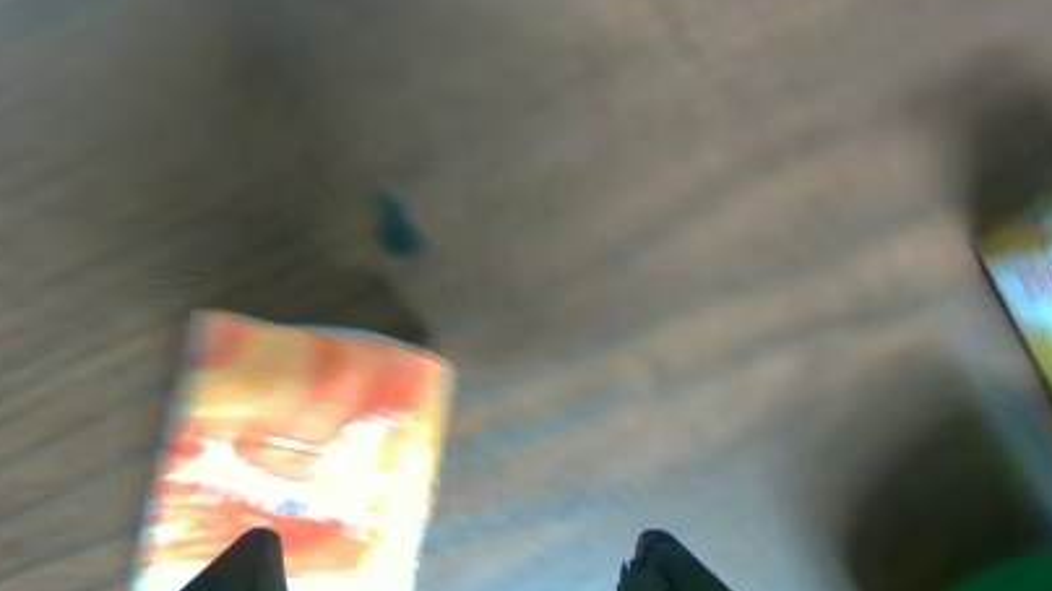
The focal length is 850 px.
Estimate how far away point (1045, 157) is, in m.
0.21
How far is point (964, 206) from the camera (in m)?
0.20
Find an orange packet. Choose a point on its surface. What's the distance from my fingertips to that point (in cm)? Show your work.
Where the fingertips would meet: pixel (438, 576), depth ≈ 9.5 cm
Orange packet: pixel (316, 404), depth ≈ 16.9 cm
Ahead = object depth - fingertip depth = 16.9 - 9.5 = 7.4 cm
Right of the fingertips ≈ -2.5 cm
Down from the fingertips ≈ -0.8 cm
Distance = sqrt(ahead^2 + right^2 + down^2) = sqrt(7.4^2 + (-2.5)^2 + (-0.8)^2) = 7.9 cm
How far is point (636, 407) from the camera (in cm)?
19.8
